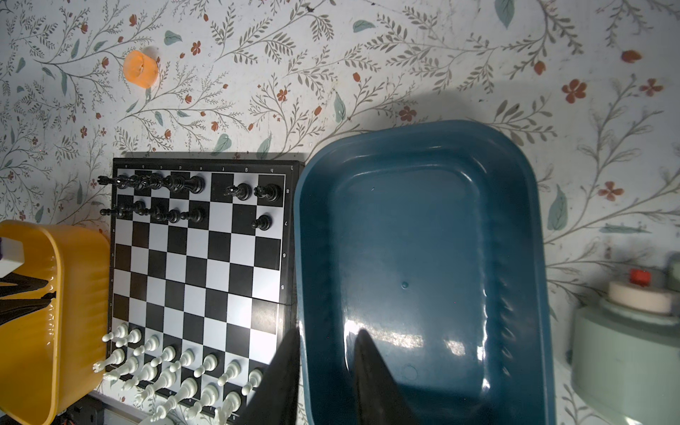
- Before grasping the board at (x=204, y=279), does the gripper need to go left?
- yes
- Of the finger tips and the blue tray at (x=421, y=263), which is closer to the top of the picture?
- the blue tray at (x=421, y=263)
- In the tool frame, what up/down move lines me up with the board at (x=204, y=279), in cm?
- 11.1 centimetres down
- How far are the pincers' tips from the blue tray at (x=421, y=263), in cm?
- around 15.6 centimetres
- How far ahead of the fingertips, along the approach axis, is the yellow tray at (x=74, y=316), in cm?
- around 15.3 centimetres
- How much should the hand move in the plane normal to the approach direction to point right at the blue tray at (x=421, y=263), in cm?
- 9.0 centimetres to the right and 5.7 centimetres down
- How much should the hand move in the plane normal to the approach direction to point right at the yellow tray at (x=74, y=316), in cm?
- 32.1 centimetres to the left and 16.6 centimetres down
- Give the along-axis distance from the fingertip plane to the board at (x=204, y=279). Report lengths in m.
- around 0.155 metres
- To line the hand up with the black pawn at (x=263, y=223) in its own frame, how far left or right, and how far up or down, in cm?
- 6.4 centimetres to the left and 3.7 centimetres down
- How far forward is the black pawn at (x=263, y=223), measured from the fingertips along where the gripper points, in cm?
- around 15.0 centimetres
